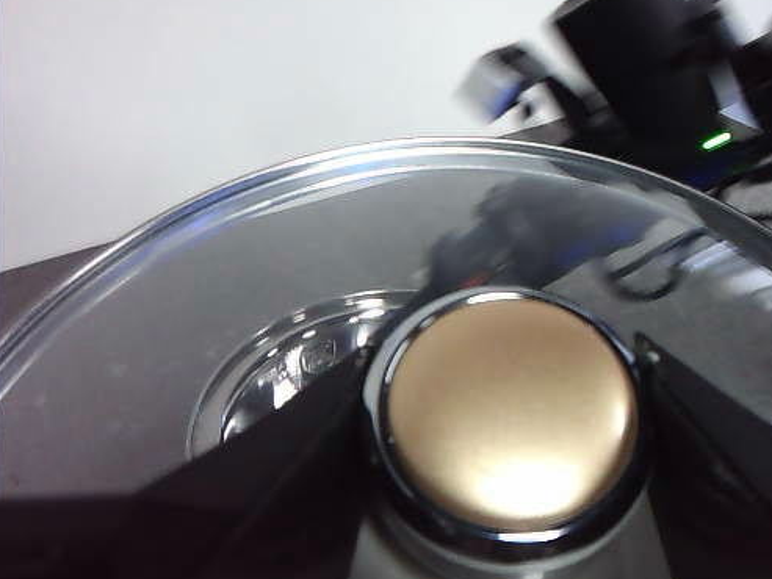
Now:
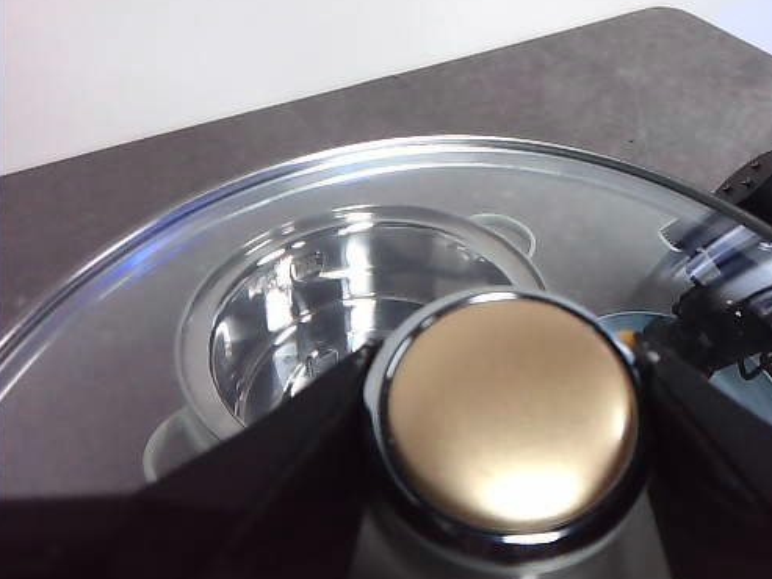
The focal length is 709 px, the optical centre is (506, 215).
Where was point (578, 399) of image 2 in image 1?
moved
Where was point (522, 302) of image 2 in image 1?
moved
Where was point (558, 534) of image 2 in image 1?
moved
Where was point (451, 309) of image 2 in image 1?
moved
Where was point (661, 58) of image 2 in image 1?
hidden
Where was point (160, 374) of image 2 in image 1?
hidden
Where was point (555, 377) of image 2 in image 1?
moved
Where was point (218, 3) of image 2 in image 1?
[237, 98]
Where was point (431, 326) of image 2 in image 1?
moved
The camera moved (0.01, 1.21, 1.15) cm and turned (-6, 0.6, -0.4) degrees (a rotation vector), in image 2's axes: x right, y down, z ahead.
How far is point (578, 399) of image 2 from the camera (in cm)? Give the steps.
In image 1: it moved, so can't triangulate
Depth by eye ≈ 10.2 cm
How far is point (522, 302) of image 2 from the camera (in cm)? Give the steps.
In image 1: it moved, so can't triangulate
Depth by eye ≈ 11.4 cm
